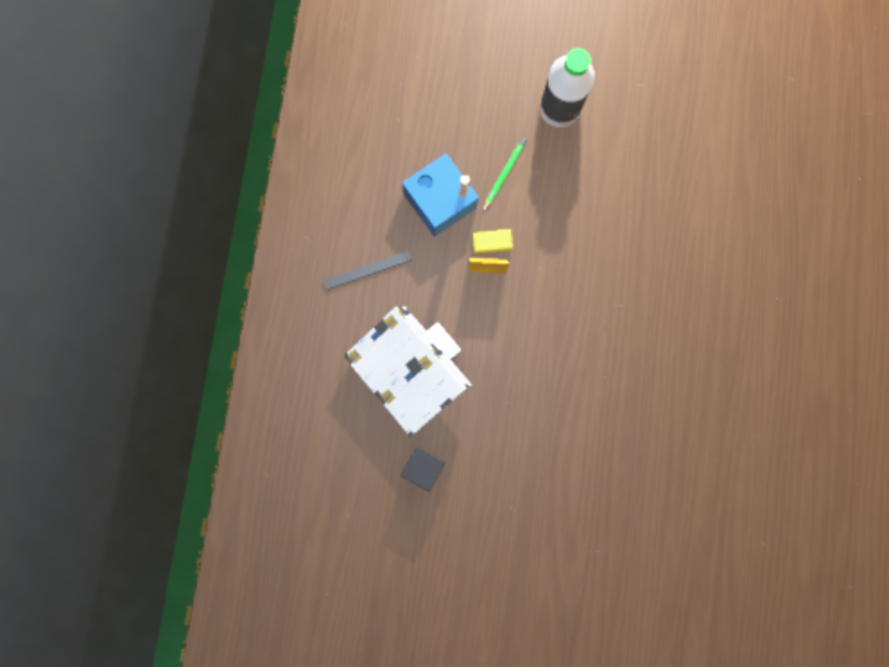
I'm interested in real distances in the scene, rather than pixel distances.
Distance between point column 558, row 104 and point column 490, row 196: 146 millimetres
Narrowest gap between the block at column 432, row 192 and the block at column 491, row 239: 27 millimetres
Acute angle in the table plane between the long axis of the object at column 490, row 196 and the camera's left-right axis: 61 deg
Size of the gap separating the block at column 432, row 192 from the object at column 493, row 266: 50 millimetres
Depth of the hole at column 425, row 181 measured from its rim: 9 millimetres
